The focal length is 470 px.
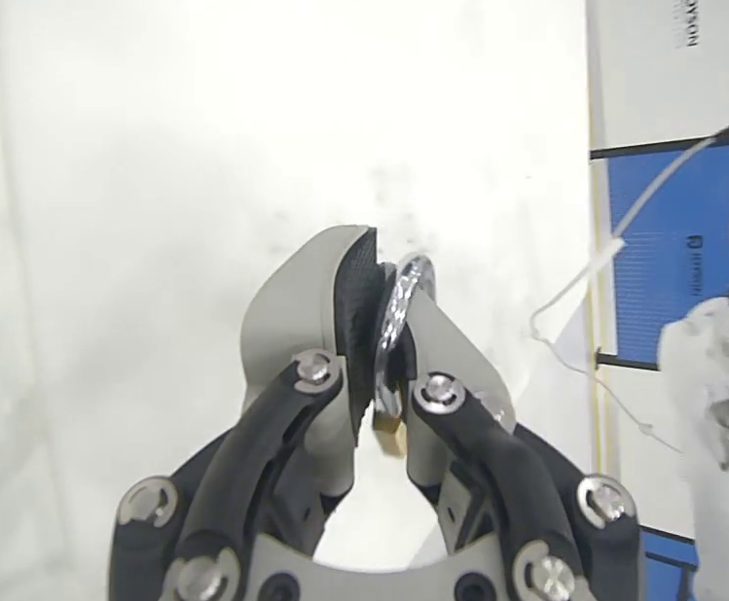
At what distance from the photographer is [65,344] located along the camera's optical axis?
136mm

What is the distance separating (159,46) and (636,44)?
297.2 cm

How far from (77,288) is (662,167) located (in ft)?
10.201

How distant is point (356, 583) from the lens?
6.4 cm

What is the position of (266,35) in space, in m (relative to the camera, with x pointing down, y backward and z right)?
(-0.103, -0.175, -0.038)

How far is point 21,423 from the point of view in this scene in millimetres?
131

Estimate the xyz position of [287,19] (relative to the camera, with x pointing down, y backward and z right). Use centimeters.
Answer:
(-11.4, -18.2, -3.1)

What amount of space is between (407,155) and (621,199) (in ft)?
9.847

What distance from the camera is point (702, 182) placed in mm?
2423

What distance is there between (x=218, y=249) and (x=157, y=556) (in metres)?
0.118

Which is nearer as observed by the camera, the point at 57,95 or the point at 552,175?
the point at 57,95

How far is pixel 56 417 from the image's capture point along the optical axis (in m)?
0.137

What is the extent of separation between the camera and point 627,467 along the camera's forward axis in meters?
3.419

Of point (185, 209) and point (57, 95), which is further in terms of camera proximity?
point (185, 209)

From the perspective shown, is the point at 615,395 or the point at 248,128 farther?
the point at 615,395

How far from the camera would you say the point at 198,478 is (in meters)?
0.083

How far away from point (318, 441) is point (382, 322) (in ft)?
0.104

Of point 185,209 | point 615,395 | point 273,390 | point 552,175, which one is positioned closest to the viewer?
point 273,390

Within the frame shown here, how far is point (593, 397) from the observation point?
331.5cm

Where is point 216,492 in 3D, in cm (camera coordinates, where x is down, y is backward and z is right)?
(2.9, -7.3, -2.2)

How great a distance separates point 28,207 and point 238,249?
6.8cm

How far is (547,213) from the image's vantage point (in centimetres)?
46.8

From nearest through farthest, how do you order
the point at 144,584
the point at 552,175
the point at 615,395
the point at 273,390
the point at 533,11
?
the point at 144,584 < the point at 273,390 < the point at 533,11 < the point at 552,175 < the point at 615,395
